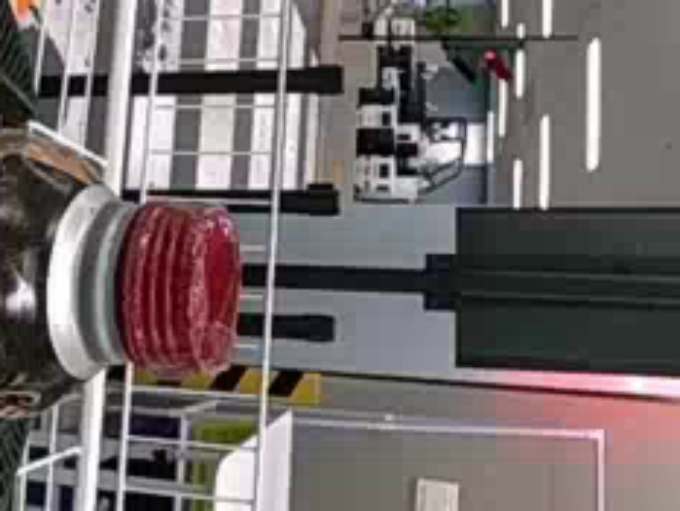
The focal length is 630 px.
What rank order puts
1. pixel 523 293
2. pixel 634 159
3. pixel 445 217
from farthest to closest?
pixel 634 159 → pixel 445 217 → pixel 523 293

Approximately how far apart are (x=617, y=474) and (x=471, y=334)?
2.922 feet

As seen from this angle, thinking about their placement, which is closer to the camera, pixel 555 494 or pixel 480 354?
pixel 480 354

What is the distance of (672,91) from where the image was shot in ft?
14.20

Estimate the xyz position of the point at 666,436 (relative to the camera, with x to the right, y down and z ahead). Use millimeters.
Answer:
(910, 508, 1870)

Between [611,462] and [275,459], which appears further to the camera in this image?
[611,462]

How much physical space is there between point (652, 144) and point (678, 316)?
3.79 m

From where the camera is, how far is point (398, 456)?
1965 millimetres

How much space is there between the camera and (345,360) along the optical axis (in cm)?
204.3

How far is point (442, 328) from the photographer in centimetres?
202.5

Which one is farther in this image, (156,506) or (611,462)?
(611,462)

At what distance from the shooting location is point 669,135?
4343 millimetres

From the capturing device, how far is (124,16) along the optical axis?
35.8cm

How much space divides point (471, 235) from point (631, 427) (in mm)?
937

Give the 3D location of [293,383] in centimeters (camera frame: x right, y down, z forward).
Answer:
(-15.2, 40.5, 199.5)

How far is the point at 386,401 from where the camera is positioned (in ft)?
6.51

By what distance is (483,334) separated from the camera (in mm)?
1310

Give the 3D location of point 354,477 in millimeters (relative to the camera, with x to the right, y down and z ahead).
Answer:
(40, 689, 1980)

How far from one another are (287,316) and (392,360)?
22.51 inches

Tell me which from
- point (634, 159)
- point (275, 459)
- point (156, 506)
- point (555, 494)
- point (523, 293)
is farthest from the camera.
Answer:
point (634, 159)

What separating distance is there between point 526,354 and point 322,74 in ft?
2.65

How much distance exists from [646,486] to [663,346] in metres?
0.78

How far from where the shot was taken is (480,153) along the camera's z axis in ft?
31.91
